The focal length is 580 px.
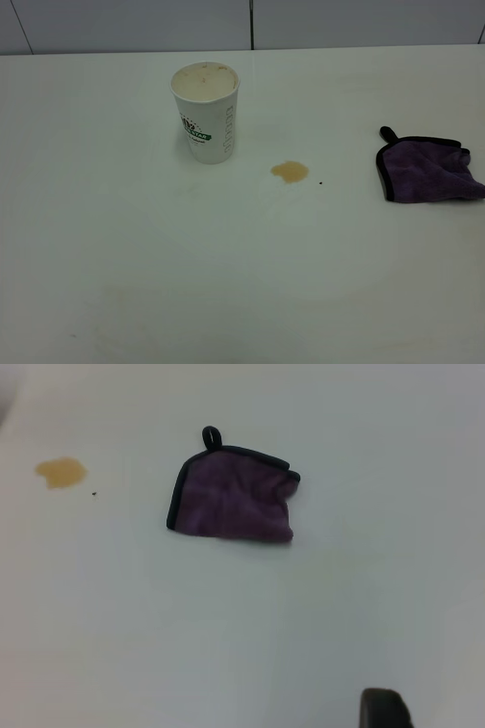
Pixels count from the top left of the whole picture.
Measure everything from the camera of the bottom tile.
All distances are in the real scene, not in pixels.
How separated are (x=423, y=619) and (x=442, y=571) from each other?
5.7 centimetres

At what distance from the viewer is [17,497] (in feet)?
1.902

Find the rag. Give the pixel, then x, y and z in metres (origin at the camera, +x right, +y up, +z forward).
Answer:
(233, 506), at (-0.009, 0.038, 0.568)

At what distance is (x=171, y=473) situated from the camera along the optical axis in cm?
60.4

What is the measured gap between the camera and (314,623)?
51.7 centimetres

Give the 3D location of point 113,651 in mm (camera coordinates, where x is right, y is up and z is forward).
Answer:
(-109, -89, 496)

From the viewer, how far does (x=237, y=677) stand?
0.487 meters

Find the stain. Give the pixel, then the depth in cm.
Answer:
(61, 474), 59.7 cm

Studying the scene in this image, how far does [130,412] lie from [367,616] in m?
0.337

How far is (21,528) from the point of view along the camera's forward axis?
56.0 cm

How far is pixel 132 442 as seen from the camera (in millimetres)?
624

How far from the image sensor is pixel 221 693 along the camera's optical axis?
479 millimetres

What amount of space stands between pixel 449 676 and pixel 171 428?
374 millimetres

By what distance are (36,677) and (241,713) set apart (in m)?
0.169

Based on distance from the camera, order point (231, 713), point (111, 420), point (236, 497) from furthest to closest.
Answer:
point (111, 420) > point (236, 497) > point (231, 713)

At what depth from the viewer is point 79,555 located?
547 millimetres

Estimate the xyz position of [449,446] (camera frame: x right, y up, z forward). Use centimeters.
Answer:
(22.5, 10.8, 63.9)

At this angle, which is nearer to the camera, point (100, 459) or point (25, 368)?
point (100, 459)

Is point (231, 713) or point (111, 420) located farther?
point (111, 420)
